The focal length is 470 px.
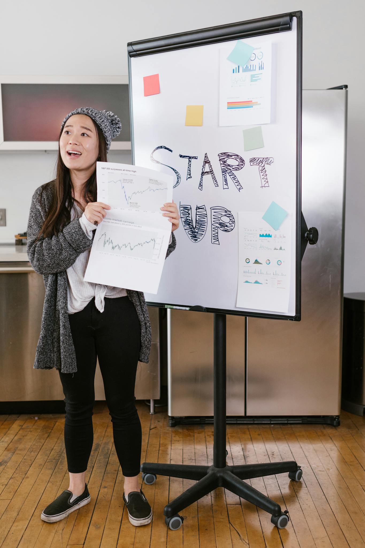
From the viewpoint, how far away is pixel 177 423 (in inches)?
98.0

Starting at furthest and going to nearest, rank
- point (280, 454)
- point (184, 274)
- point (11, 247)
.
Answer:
point (11, 247)
point (280, 454)
point (184, 274)

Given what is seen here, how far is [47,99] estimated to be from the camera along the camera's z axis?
2.63m

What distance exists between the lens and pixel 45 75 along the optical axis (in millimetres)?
2740

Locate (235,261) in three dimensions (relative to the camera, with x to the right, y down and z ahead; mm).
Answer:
(184, -45, 1630)

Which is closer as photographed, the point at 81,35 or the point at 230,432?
the point at 230,432

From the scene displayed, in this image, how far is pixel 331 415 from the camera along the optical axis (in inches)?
97.1

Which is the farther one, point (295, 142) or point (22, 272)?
point (22, 272)

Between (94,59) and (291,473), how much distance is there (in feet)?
8.25

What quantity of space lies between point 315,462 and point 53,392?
140 cm

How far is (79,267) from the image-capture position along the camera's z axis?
157 centimetres

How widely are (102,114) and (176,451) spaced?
1.52 meters

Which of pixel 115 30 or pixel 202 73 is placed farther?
pixel 115 30

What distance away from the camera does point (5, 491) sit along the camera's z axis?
1.85 meters

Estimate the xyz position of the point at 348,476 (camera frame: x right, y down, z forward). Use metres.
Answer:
(0.70, 0.85, 1.96)

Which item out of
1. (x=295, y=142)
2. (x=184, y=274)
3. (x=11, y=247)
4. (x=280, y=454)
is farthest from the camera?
(x=11, y=247)

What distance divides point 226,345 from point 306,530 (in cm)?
100

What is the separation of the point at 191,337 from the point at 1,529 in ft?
3.93

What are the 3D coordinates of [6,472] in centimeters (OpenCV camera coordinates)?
(-75, 85, 201)

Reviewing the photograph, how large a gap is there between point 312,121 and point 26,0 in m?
1.89

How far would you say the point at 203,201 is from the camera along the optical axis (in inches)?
65.3

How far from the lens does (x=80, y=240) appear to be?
147 centimetres

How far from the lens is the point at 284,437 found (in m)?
2.35
